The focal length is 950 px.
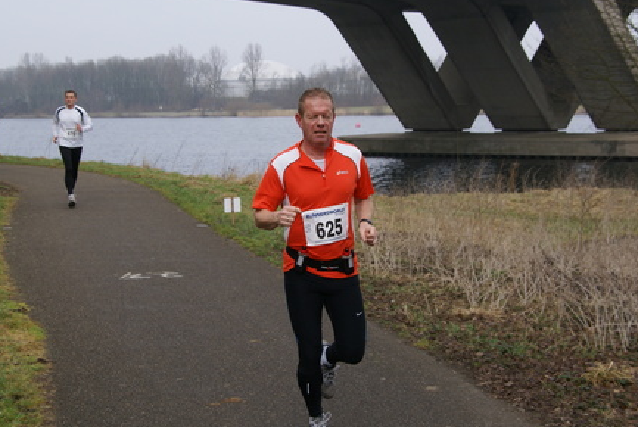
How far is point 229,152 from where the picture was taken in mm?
49097

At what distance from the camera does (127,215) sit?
50.3 ft

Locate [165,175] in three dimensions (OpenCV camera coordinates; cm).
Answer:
(-381, -93, 2355)

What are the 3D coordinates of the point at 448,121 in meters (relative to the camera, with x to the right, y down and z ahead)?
(6.90, -4.91, 50.87)

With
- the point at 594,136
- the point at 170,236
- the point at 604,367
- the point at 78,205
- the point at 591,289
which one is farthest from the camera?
the point at 594,136

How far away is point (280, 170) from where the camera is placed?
5107mm

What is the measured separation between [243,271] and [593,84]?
32721 millimetres

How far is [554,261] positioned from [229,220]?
625 centimetres

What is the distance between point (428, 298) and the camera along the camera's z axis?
895 centimetres

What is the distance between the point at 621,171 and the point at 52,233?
2703 centimetres

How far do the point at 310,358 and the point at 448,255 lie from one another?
19.2 ft

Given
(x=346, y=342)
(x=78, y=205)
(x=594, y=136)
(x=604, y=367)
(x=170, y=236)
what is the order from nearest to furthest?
(x=346, y=342)
(x=604, y=367)
(x=170, y=236)
(x=78, y=205)
(x=594, y=136)

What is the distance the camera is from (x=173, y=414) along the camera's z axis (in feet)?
18.6

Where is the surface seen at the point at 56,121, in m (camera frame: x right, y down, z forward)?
(-4.34, -1.52, 15.60)

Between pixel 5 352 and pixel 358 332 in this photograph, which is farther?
pixel 5 352

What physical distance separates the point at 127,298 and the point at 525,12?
4240 cm

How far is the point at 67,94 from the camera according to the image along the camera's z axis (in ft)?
51.1

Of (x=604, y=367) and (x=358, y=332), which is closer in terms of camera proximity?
(x=358, y=332)

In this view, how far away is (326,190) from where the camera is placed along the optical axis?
508 centimetres

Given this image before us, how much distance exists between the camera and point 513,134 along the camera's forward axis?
45.7 m

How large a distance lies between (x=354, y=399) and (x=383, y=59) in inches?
1762

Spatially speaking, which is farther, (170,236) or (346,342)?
(170,236)

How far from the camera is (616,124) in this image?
42344 millimetres
